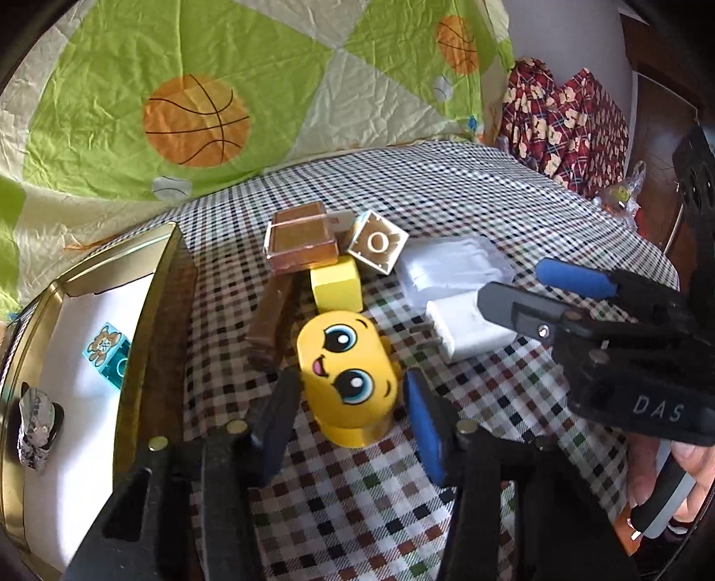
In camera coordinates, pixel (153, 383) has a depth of 10.9 cm.
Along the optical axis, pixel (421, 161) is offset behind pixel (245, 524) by 35.7 cm.
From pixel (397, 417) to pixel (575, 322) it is 9.2 cm.
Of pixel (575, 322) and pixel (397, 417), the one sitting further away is pixel (397, 417).
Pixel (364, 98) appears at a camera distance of 37.5 cm.
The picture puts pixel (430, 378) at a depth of 14.0 cm.
